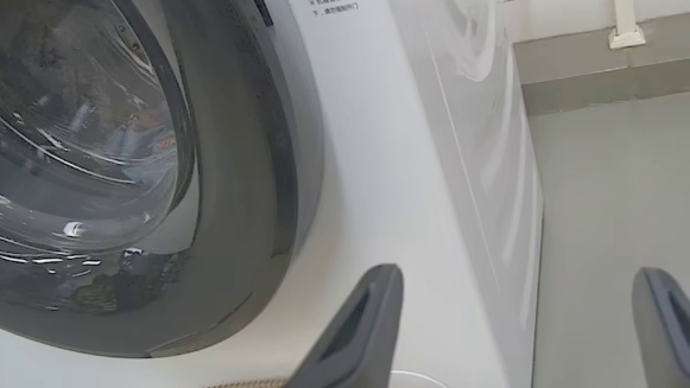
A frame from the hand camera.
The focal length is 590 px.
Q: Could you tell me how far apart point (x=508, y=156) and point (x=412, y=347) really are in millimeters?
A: 232
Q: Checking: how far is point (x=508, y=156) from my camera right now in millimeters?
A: 612
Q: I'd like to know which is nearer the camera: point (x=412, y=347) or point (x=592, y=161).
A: point (x=412, y=347)
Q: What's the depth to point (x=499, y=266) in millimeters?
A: 530
